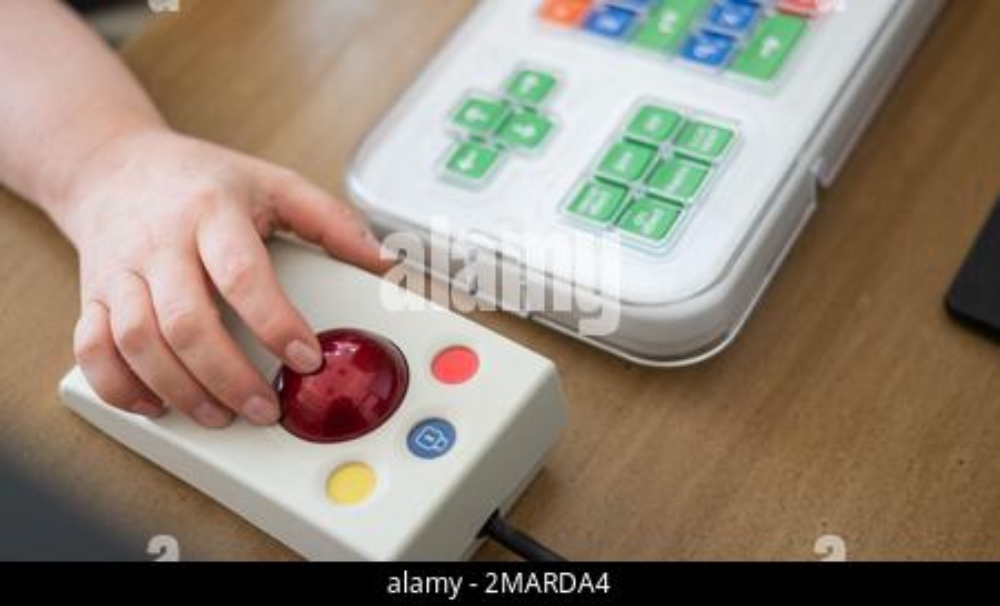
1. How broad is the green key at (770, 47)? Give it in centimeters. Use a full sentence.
Measured across, the green key at (770, 47) comes to 1.6 centimeters.
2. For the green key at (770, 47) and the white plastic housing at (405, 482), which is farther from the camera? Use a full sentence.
When the green key at (770, 47) and the white plastic housing at (405, 482) are compared by camera distance, the farther is the green key.
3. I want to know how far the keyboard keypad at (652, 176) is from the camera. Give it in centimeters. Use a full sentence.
The keyboard keypad at (652, 176) lies at roughly 66.0 centimeters from the camera.
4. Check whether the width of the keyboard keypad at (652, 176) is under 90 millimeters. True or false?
True.
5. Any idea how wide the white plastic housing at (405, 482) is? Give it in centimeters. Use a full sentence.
The true width of the white plastic housing at (405, 482) is 10.2 centimeters.
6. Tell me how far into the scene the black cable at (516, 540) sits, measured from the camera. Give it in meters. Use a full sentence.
The range from the camera to the black cable at (516, 540) is 0.596 meters.
